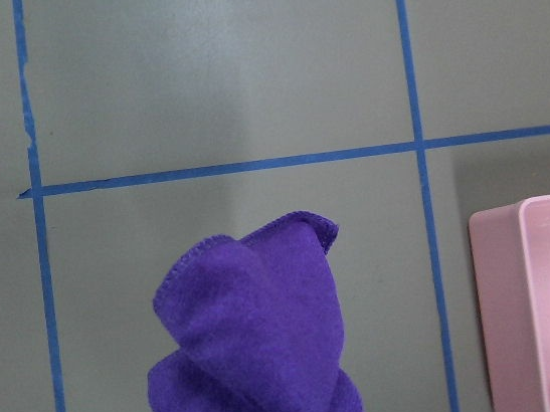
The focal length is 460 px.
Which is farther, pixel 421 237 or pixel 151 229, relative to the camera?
pixel 421 237

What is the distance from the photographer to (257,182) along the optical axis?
0.489 m

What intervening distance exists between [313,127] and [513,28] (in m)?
0.255

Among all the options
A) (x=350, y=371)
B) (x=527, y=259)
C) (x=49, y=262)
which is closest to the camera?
(x=527, y=259)

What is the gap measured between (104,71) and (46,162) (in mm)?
110

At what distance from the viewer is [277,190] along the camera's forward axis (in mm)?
490

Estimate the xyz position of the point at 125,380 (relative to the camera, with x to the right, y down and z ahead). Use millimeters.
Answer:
(-151, 176, 460)

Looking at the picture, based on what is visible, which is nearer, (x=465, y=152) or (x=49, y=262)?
(x=49, y=262)

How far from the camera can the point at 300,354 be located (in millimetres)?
185

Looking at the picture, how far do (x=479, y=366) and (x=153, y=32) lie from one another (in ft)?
1.627

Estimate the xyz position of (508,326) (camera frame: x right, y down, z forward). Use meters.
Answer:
(0.224, 0.116, 0.453)

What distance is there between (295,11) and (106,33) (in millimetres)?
200

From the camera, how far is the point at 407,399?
493mm

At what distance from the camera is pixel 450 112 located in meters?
0.518

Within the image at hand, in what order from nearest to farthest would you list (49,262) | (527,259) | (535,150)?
(527,259), (49,262), (535,150)

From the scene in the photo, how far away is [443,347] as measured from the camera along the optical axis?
50.2 cm

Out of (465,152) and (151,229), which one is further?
(465,152)

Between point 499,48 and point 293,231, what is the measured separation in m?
0.430

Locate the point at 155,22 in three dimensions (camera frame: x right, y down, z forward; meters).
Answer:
(-0.125, -0.192, 0.485)

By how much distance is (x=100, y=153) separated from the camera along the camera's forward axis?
470mm

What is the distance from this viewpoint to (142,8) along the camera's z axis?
0.484 meters

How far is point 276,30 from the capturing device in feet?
1.640

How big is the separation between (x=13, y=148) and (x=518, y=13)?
563mm
